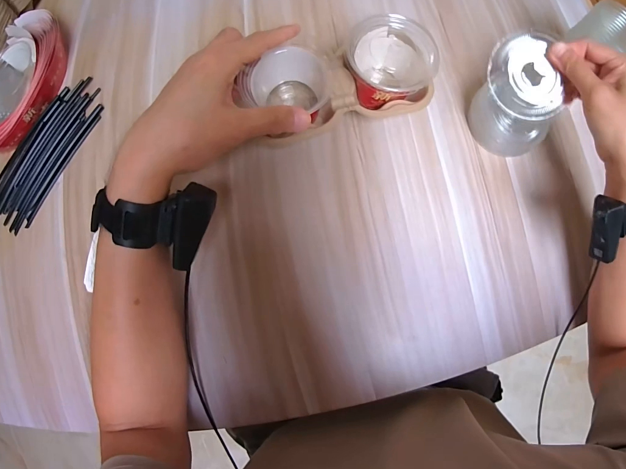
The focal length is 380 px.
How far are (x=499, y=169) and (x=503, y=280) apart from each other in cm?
14.1

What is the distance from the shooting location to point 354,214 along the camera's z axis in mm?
416

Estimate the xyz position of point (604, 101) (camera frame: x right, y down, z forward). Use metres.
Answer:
(0.261, -0.119, 0.249)

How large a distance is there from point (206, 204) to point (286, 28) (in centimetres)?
17.7

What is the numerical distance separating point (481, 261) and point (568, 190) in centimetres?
16.6

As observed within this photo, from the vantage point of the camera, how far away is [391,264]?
1.340ft

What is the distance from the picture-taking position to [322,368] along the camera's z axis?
39.3 cm

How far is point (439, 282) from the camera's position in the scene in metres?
0.41

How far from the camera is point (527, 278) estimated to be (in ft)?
1.31

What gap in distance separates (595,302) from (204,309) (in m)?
0.44

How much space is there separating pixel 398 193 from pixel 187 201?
24.1 cm

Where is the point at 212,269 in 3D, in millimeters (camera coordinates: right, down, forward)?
(-111, 39, 402)

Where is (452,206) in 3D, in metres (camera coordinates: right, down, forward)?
(0.162, -0.031, 0.415)

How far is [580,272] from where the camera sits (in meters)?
0.40

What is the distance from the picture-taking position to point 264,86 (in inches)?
14.47

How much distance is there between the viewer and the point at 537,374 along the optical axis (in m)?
1.01

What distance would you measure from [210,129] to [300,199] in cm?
16.0

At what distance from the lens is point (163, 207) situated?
0.28 meters
